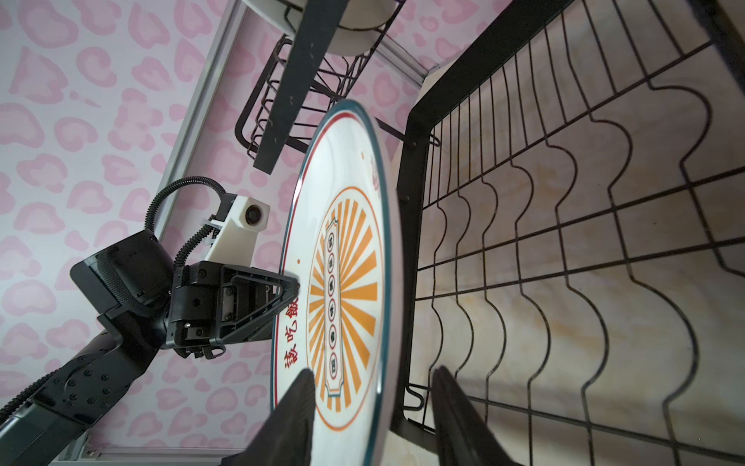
(1) How much more must the gripper move forward for its fingers to be level with the plate at (337, 331) in mm?
Solution: 46
(2) With a tolerance of 50 millimetres, is the gripper pointed at the plate at (337, 331)? (yes/no)
Solution: Yes
